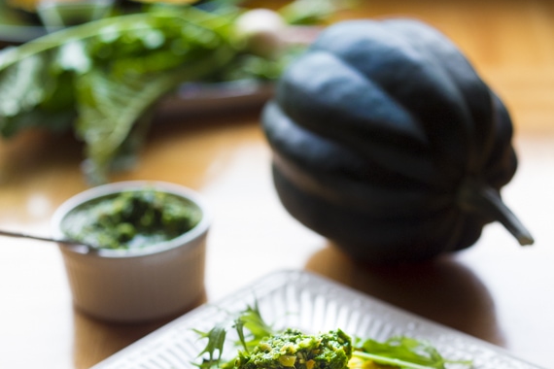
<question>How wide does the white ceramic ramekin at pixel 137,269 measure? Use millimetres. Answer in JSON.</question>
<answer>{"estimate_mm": 73}</answer>
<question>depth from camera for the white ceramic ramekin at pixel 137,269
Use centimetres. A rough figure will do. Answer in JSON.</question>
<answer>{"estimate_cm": 75}</answer>
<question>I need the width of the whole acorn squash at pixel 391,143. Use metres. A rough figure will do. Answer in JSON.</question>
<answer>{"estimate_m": 0.12}</answer>
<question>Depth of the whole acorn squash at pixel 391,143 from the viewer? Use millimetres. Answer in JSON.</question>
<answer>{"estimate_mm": 755}</answer>
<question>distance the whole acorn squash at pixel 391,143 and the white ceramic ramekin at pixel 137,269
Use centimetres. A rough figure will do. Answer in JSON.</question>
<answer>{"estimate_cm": 15}</answer>
